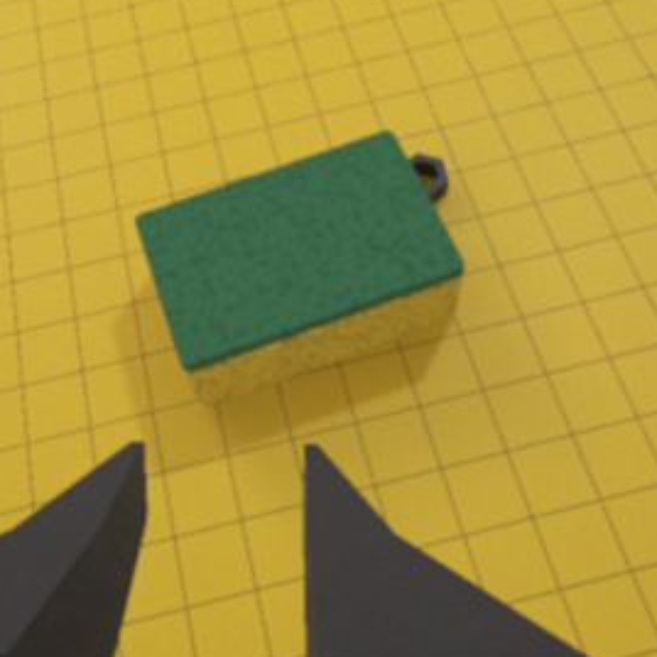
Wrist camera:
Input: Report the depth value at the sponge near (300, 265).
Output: 30.3 cm
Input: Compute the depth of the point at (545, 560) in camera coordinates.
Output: 29.3 cm
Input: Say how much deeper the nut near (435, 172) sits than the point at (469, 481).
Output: 5.2 cm
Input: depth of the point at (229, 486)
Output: 30.8 cm
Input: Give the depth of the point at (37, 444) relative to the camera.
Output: 31.7 cm
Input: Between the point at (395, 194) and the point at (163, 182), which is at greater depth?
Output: the point at (163, 182)
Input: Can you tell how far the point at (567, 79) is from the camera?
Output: 38.6 cm
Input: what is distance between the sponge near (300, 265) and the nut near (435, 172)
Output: 8.9 cm
